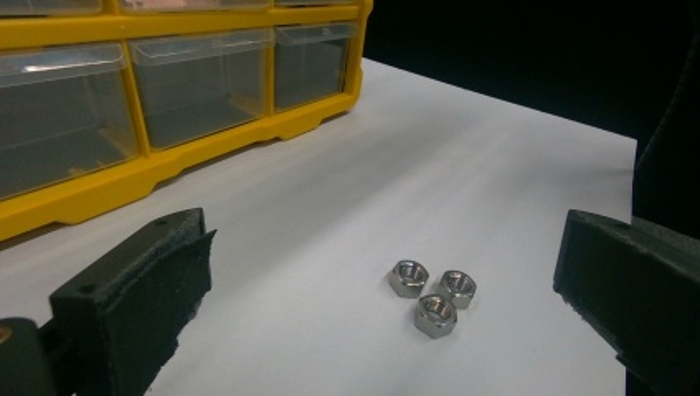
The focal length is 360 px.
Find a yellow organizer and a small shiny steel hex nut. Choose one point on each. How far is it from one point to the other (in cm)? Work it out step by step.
Yellow organizer: at (118, 61), depth ≈ 21.3 cm
Small shiny steel hex nut: at (458, 284), depth ≈ 21.9 cm
Offset across the image ≈ 24.5 cm
Depth offset = 21.9 - 21.3 = 0.6 cm
Straight-line distance = sqrt(offset across the image^2 + depth offset^2) = sqrt(24.5^2 + 0.6^2) = 24.5 cm
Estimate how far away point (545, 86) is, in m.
1.07
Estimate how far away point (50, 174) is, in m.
0.22
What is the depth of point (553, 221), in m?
0.31
